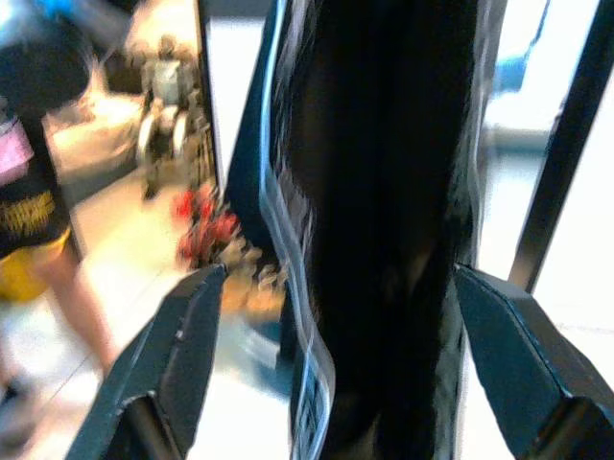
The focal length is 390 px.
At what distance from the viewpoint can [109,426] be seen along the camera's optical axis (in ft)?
0.20

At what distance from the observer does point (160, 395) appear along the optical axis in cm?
6.7

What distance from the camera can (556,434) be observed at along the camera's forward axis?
0.227 feet

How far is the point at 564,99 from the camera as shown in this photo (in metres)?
1.02

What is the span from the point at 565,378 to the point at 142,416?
0.246ft

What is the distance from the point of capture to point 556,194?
1057 millimetres

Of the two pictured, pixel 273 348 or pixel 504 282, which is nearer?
pixel 504 282

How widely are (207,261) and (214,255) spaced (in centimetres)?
3.6

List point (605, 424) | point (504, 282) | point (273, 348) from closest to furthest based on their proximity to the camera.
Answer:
point (605, 424) → point (504, 282) → point (273, 348)

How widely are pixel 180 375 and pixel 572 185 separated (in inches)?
48.65

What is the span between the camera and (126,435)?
65mm

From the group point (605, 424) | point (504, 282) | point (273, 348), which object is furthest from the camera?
point (273, 348)

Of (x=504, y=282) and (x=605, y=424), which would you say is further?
(x=504, y=282)

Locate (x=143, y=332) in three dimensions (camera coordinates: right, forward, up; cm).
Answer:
(-3.4, 8.0, -2.3)

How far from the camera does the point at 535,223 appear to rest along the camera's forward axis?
3.629ft

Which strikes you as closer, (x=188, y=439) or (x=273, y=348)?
(x=188, y=439)

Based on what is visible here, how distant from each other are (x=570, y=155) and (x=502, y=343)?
1.17 metres

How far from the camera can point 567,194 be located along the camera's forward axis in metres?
1.05

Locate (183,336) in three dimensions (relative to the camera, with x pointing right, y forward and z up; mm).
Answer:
(-25, 77, -23)

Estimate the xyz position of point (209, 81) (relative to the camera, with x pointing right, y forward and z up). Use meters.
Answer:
(-0.242, 0.952, 0.352)

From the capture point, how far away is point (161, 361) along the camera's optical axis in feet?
0.23

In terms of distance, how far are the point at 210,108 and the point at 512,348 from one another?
0.99m

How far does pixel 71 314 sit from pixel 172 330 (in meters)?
1.05
